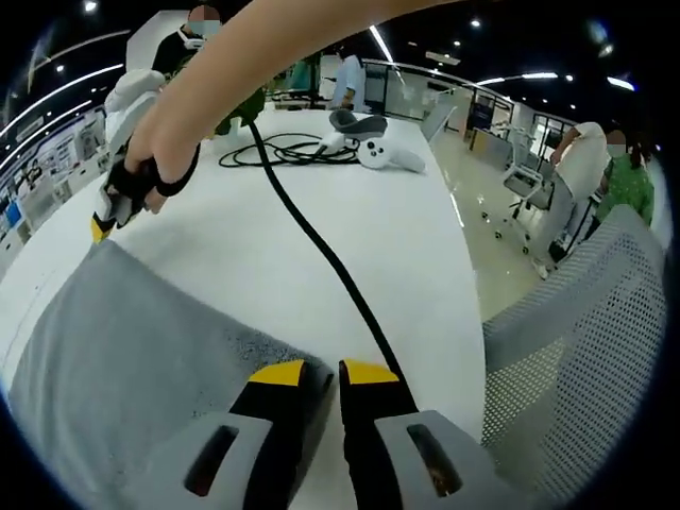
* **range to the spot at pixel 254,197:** 0.292 m.
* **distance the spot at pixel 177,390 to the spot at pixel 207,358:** 0.034 m.
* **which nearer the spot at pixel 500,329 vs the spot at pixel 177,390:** The spot at pixel 177,390.
